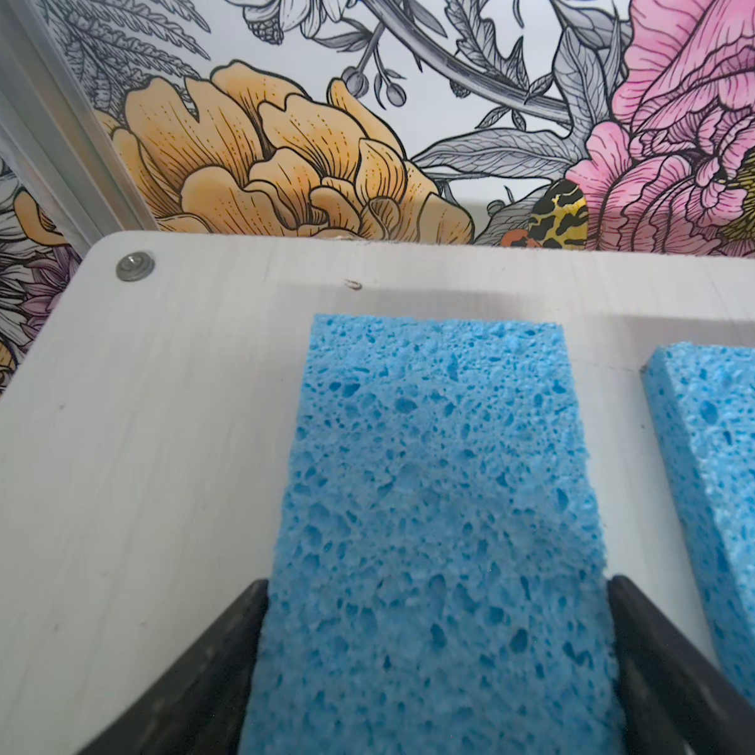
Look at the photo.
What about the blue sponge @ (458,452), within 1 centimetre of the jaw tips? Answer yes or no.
no
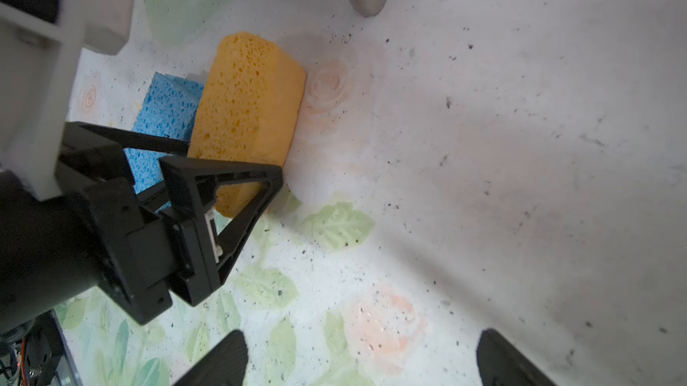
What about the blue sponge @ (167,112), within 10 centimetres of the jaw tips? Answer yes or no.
no
